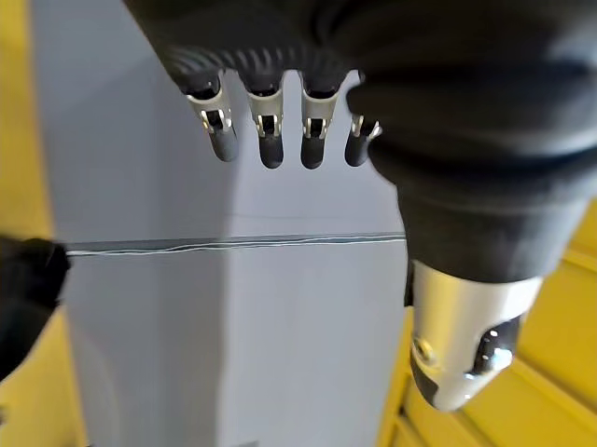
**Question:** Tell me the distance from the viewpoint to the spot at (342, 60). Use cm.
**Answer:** 7.4

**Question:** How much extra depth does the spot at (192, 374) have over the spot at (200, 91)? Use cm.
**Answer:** 53.0

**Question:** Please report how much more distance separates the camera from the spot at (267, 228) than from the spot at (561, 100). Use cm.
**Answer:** 56.4

